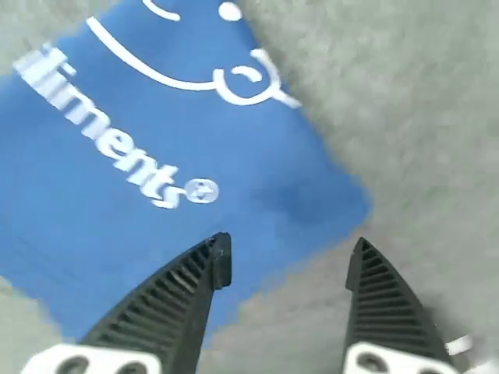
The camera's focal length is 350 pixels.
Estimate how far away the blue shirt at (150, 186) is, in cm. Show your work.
Real span ≈ 17.2 cm
Endpoints: (53, 43), (235, 311)
Apparent span = √((235 - 53)² + (311 - 43)²) = 324 px
Depth = focal length · real span / apparent span = 350 · 17.2 / 324 = 18.6 cm
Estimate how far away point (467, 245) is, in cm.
21.9
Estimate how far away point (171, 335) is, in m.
0.084
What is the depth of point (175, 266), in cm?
11.1
